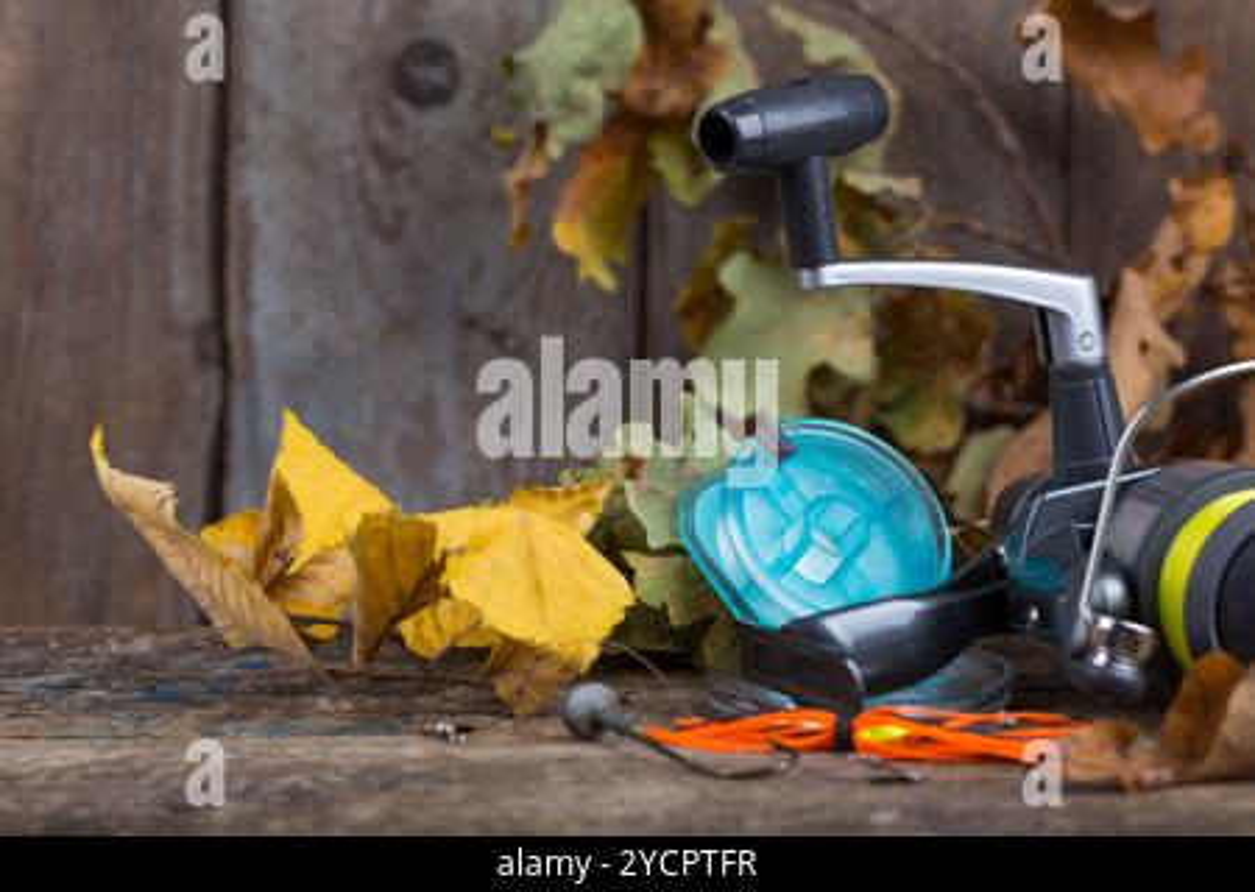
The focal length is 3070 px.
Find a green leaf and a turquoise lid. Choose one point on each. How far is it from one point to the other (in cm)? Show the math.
Green leaf: at (793, 327), depth ≈ 89.3 cm
Turquoise lid: at (815, 525), depth ≈ 68.1 cm
Difference in the image plane ≈ 5.2 cm
Depth difference = 89.3 - 68.1 = 21.2 cm
Distance = √(difference in the image plane² + depth difference²) = √(5.2² + 21.2²) = 21.8 cm
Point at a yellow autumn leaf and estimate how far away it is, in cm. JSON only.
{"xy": [199, 561], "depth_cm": 67.9}
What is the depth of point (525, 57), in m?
0.88
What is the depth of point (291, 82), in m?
0.92
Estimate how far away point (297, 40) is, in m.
0.92
